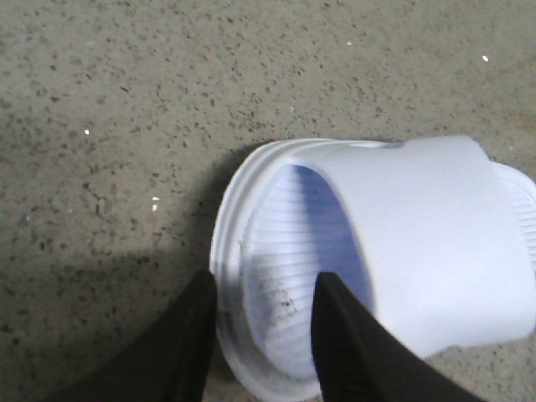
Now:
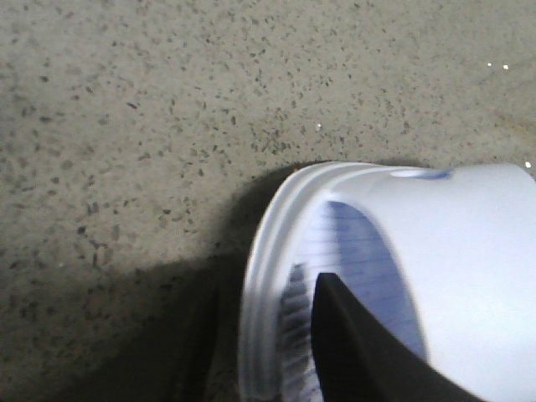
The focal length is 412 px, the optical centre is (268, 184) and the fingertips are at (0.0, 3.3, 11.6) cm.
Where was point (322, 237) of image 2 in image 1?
[287, 197]
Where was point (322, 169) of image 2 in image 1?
[289, 142]
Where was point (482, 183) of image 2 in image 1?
[430, 149]
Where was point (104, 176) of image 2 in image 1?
[103, 144]
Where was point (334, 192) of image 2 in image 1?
[294, 156]
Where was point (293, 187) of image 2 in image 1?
[261, 155]
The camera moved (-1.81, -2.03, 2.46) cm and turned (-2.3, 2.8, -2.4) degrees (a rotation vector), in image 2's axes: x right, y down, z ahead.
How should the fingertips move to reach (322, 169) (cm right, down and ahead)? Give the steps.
In image 1: (289, 142)
Lens distortion: small
Corrected for the turn = (289, 142) rotated by (2.3, -2.8, 2.4) degrees = (271, 126)
Disparity in x = 271 - 322 = -51 px
Pixels from centre = 271 - 268 = 3 px
Depth = (focal length * move right - pixels from centre * move ahead) / disparity = (412 * (-1.81) - 3 * 2.46) / (-51) = (-745.72 - 7.38) / (-51) = -753.1 / (-51) = 14.8 cm
Right of the camera = (x - centre x) * depth / focal length = (322 - 268) * 14.8 / 412 = 1.9 cm
Down from the camera = (y - centre y) * depth / focal length = (169 - 184) * 14.8 / 412 = -0.5 cm
From the fingertips = (right, down, depth) - fingertips = (1.9, -0.5, 14.8) - (0.0, 3.3, 11.6) = (1.9, -3.8, 3.2) cm
If I closed now, would that point be between the fingertips? no
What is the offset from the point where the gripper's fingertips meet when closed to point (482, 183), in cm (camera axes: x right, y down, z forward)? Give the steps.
In image 1: (430, 149)
Lens distortion: small
Corrected for the turn = (430, 149) rotated by (2.3, -2.8, 2.4) degrees = (409, 139)
Disparity in x = 409 - 482 = -73 px
Pixels from centre = 409 - 268 = 141 px
Depth = (focal length * move right - pixels from centre * move ahead) / disparity = (412 * (-1.81) - 141 * 2.46) / (-73) = (-745.72 - 346.86) / (-73) = -1092.58 / (-73) = 15.0 cm
Right of the camera = (x - centre x) * depth / focal length = (482 - 268) * 15.0 / 412 = 7.8 cm
Down from the camera = (y - centre y) * depth / focal length = (183 - 184) * 15.0 / 412 = 0.0 cm
From the fingertips = (right, down, depth) - fingertips = (7.8, 0.0, 15.0) - (0.0, 3.3, 11.6) = (7.8, -3.3, 3.4) cm
If I closed now, would that point be between the fingertips? no
